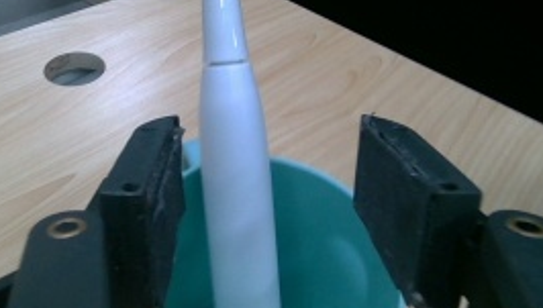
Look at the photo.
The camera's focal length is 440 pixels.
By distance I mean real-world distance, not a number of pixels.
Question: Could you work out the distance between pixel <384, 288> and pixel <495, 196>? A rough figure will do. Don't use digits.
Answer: Twenty centimetres

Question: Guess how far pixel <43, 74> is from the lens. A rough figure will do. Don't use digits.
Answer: Thirty-four centimetres

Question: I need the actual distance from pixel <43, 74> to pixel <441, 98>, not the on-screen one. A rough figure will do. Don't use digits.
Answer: Thirty-three centimetres

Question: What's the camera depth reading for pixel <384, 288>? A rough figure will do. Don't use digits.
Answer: Sixteen centimetres

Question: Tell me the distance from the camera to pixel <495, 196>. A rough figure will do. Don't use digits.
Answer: Thirty-two centimetres

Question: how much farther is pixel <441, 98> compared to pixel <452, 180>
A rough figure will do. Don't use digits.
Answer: Thirty-one centimetres

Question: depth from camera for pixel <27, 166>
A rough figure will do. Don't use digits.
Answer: Twenty-seven centimetres

